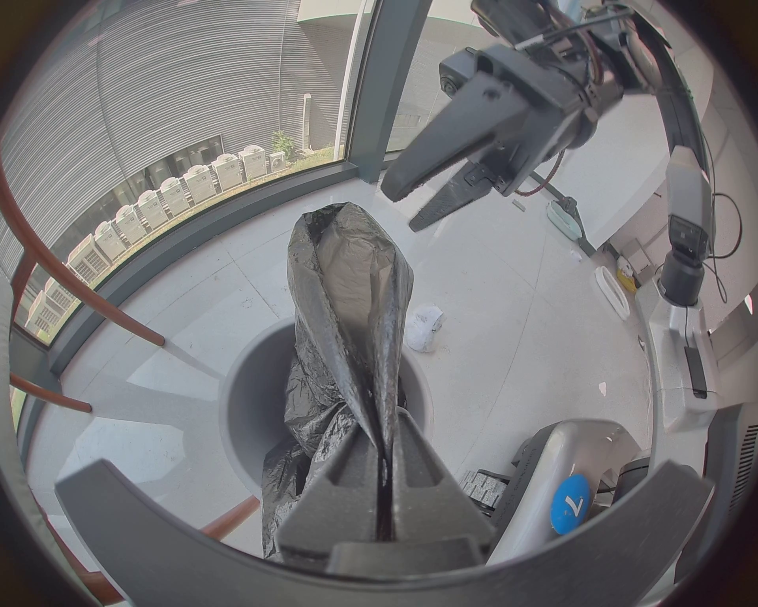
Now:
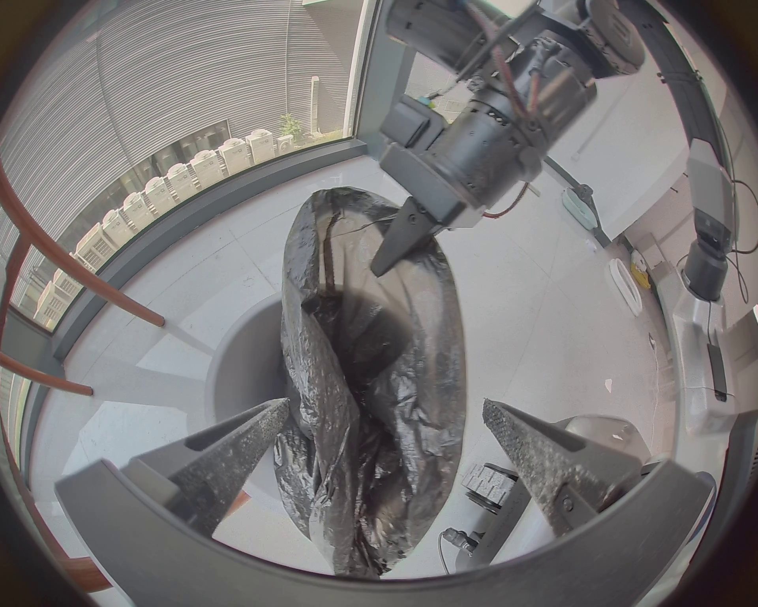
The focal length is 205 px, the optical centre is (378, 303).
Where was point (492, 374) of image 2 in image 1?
[482, 386]
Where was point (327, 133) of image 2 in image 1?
[319, 151]
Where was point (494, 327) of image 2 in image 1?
[482, 341]
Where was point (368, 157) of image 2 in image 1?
[360, 180]
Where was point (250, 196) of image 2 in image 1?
[247, 218]
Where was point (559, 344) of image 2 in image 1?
[546, 354]
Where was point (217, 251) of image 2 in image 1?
[216, 273]
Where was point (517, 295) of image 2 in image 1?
[504, 309]
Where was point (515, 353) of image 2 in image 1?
[503, 365]
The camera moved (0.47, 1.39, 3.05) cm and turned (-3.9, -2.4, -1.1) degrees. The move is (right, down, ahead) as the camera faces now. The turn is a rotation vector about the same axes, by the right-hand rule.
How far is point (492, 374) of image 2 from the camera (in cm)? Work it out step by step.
In image 1: (482, 386)
Lens distortion: too large to triangulate
Depth by eye ≈ 46.8 cm
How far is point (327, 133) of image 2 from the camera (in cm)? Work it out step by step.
In image 1: (319, 151)
Lens distortion: too large to triangulate
Depth by eye ≈ 67.5 cm
